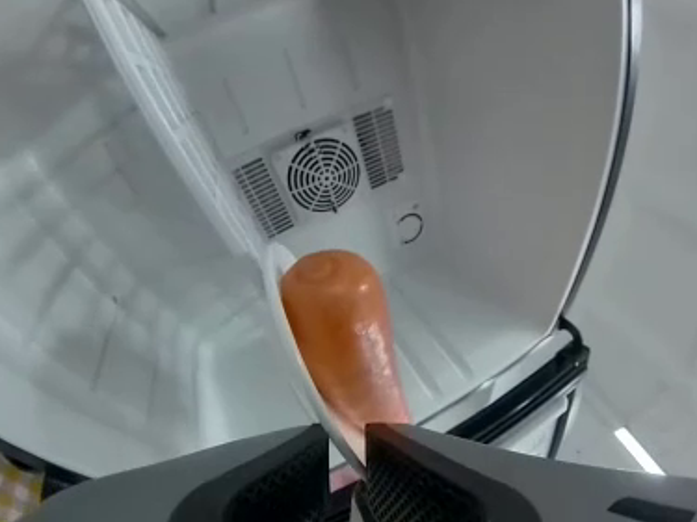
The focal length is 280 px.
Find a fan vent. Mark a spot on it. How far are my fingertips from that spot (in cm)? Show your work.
Where the fingertips would meet: pixel (362, 417), depth ≈ 11.0 cm
Fan vent: pixel (322, 171), depth ≈ 28.3 cm
Forward = object depth − fingertip depth = 28.3 − 11.0 = 17.3 cm
Right of the fingertips ≈ -3.0 cm
Down from the fingertips ≈ -17.6 cm
Total distance = √(forward² + right² + down²) = √(17.3² + (-3.0)² + (-17.6)²) = 24.9 cm
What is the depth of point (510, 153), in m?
0.212
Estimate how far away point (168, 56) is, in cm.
16.7
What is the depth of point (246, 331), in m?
0.381
